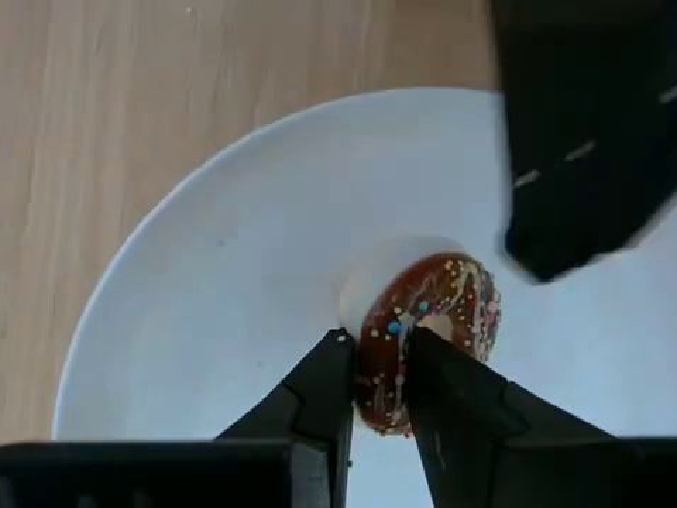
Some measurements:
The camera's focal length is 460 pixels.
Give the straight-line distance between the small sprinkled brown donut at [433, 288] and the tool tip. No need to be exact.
2 centimeters

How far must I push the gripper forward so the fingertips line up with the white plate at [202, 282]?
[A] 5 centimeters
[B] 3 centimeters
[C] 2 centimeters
C

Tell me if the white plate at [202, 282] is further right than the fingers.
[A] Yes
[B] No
B

